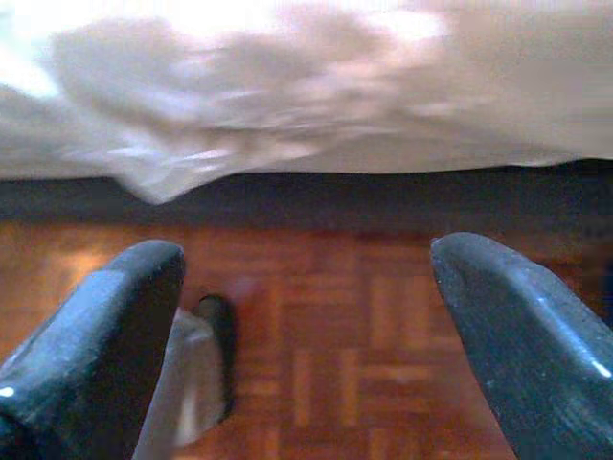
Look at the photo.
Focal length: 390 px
<question>Depth to pixel [90, 291], please.
1) 0.066 m
2) 0.117 m
3) 0.037 m
4) 0.207 m</question>
<answer>1</answer>
<question>Which is at a greater distance from the camera, pixel [48, 330] or pixel [347, 33]?
1) pixel [48, 330]
2) pixel [347, 33]</question>
<answer>2</answer>
<question>Say the depth of pixel [101, 419].
1) 0.062 m
2) 0.125 m</question>
<answer>1</answer>
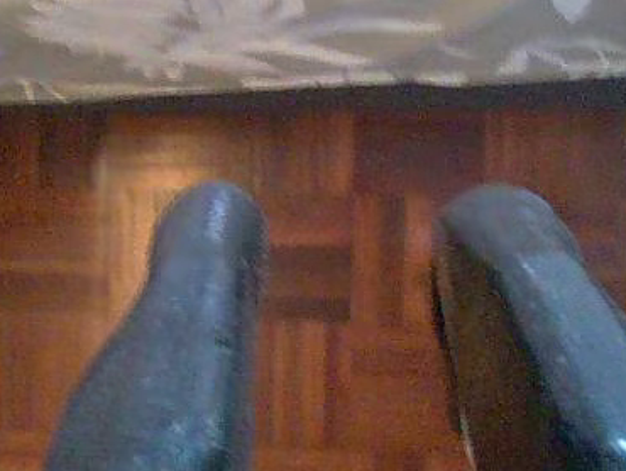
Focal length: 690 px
<question>Depth to pixel [356, 221], please.
1) 0.353 m
2) 0.698 m</question>
<answer>2</answer>
<question>Which is at a greater distance from the camera, pixel [171, 238] or pixel [530, 131]?
1) pixel [171, 238]
2) pixel [530, 131]</question>
<answer>2</answer>
<question>Say the depth of pixel [594, 309].
1) 0.069 m
2) 0.036 m</question>
<answer>1</answer>
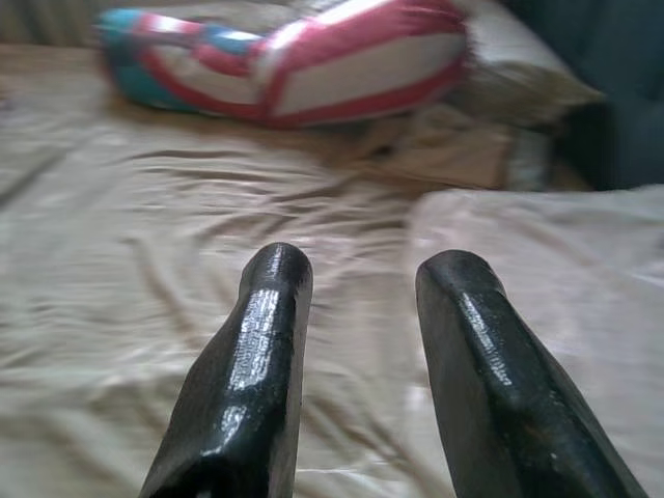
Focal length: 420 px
<question>Depth to pixel [396, 382], please.
1) 0.225 m
2) 0.461 m
3) 0.943 m</question>
<answer>2</answer>
<question>Which is at a greater distance from the camera, pixel [162, 315] or pixel [150, 419]?
1) pixel [150, 419]
2) pixel [162, 315]</question>
<answer>2</answer>
<question>Say the depth of pixel [228, 70].
1) 2.092 m
2) 0.870 m
3) 3.245 m
4) 1.349 m</question>
<answer>2</answer>
